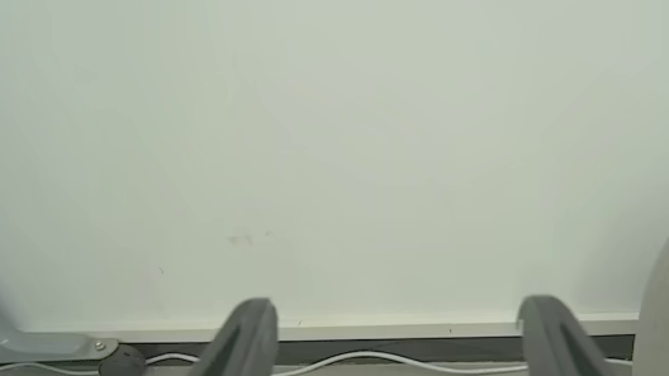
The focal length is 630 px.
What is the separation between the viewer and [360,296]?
2.465 feet

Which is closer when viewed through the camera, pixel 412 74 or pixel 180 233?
pixel 412 74

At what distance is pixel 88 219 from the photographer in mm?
778

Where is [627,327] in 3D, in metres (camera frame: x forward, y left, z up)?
(0.674, -0.332, -0.156)

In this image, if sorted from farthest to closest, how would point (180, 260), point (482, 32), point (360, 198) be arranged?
point (180, 260) → point (360, 198) → point (482, 32)

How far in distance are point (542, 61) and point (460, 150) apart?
11.6cm

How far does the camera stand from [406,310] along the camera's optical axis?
74.6cm

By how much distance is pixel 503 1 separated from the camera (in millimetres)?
572

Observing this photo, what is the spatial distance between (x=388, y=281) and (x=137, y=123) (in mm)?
330

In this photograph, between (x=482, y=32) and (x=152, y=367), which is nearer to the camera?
(x=482, y=32)

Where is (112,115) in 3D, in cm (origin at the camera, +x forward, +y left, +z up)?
(70.8, 23.8, 7.6)

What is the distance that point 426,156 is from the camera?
65.3 centimetres

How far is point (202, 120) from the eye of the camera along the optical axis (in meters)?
0.689

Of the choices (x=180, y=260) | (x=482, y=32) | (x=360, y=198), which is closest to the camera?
(x=482, y=32)

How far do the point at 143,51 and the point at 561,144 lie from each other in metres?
0.430

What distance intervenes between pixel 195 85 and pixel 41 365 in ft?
1.632

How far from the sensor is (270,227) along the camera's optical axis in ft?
2.404

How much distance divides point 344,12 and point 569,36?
20.7 cm

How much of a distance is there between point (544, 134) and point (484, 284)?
18.9 cm

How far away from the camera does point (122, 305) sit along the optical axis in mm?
832

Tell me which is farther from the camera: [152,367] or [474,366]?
[152,367]

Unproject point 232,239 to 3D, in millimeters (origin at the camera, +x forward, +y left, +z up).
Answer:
(752, 119, -62)

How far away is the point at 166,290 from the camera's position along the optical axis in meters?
0.808
